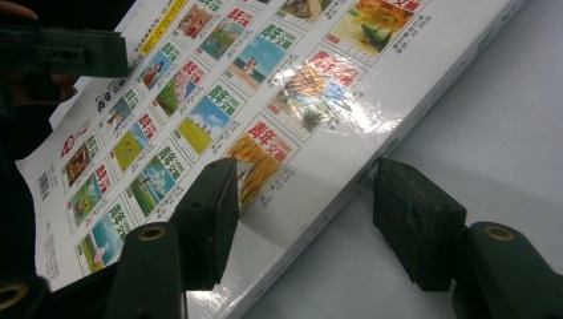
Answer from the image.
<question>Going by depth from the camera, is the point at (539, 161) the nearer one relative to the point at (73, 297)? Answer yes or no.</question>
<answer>No.</answer>
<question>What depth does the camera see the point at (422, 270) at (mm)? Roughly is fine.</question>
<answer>70 millimetres.</answer>
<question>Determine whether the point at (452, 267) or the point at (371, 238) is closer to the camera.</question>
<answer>The point at (452, 267).</answer>
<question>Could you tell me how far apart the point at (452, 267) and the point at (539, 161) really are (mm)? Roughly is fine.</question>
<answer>60 millimetres.</answer>
